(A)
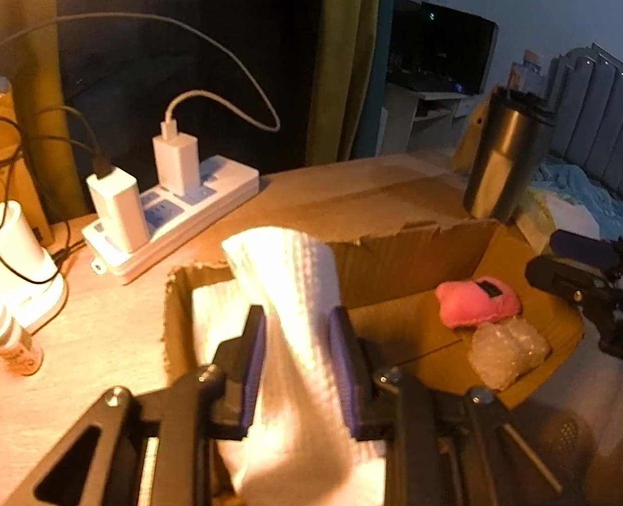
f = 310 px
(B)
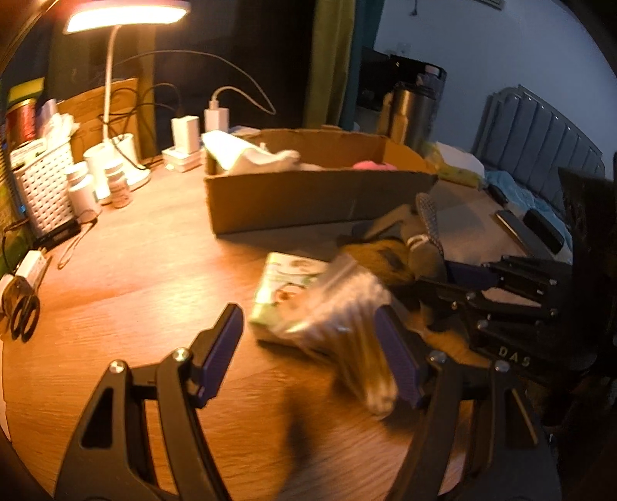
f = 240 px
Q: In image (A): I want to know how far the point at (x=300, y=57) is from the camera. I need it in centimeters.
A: The depth is 73 cm.
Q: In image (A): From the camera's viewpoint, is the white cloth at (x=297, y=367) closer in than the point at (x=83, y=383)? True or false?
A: True
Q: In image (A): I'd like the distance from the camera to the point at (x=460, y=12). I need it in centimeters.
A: Approximately 111 cm.
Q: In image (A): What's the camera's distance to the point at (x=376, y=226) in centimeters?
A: 32 cm from the camera.
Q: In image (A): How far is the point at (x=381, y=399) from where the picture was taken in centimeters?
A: The depth is 7 cm.
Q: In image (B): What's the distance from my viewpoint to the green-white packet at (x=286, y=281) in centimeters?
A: Depth: 16 cm.
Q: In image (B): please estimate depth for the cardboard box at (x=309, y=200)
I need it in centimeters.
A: Roughly 22 cm.
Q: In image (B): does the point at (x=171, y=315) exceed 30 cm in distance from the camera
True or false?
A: False
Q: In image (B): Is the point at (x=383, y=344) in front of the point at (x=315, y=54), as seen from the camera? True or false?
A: True
